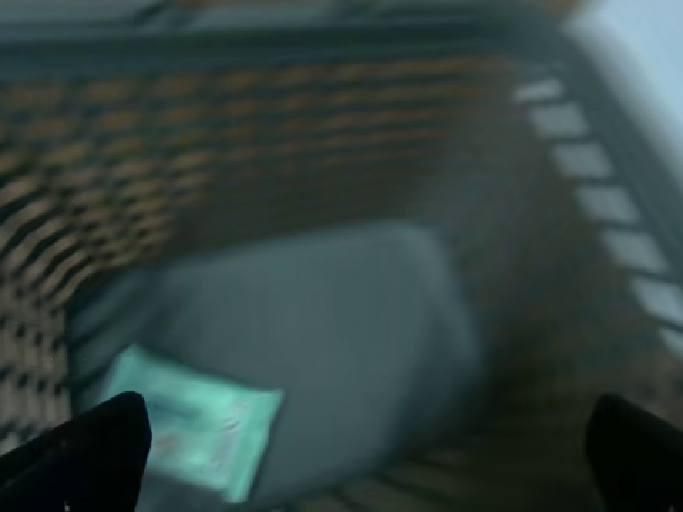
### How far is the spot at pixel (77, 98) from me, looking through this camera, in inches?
roughly 10in

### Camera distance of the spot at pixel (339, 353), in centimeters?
roughly 43cm

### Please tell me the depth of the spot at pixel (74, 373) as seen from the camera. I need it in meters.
roughly 0.38m

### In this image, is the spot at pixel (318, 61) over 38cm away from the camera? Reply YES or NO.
NO

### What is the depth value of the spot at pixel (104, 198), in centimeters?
roughly 34cm

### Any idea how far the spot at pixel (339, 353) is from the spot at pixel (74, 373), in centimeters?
roughly 22cm

